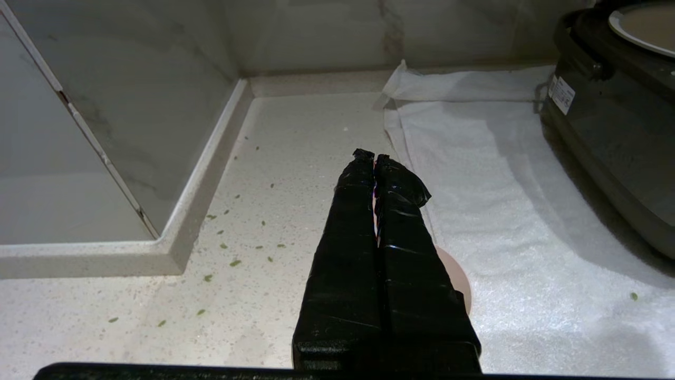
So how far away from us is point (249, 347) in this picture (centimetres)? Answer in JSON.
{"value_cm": 32.0}

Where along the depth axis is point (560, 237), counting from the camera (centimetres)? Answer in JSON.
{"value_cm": 38.0}

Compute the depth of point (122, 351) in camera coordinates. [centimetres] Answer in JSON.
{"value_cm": 32.4}

